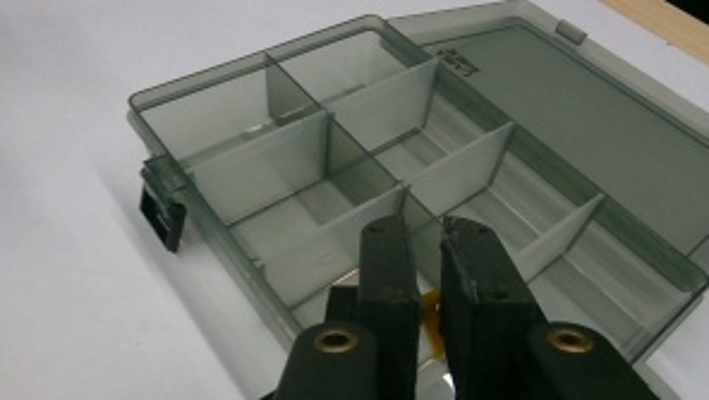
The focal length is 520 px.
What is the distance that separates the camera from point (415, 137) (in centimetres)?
27.0

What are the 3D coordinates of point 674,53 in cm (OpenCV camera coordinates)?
(21.8, -10.0, 34.8)

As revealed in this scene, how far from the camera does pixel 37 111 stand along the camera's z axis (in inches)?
10.42

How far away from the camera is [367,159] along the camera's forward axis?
0.675 ft

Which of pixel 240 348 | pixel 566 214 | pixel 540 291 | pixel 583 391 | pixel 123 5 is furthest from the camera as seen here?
pixel 123 5

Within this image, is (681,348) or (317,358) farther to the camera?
(681,348)

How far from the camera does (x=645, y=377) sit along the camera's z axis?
0.643ft

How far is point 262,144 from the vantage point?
8.10 inches

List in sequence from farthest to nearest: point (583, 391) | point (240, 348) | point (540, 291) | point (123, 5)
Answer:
point (123, 5) > point (540, 291) > point (240, 348) > point (583, 391)

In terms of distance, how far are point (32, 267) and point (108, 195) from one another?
0.043 metres

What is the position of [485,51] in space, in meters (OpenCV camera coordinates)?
(0.080, -0.091, 0.320)

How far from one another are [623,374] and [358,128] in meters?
0.191

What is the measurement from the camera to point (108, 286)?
8.10 inches

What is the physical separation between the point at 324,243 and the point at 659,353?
0.145 m

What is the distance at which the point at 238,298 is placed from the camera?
8.14 inches

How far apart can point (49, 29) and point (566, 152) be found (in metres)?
0.295

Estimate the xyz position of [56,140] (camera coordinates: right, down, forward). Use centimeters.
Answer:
(-14.0, -2.8, 25.4)

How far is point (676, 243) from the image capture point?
0.239 meters

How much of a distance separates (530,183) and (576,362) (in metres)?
0.186

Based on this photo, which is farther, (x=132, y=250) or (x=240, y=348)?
(x=132, y=250)

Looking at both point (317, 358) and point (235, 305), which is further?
point (235, 305)

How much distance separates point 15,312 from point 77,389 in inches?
1.64

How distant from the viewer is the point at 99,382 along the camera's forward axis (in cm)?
18.2
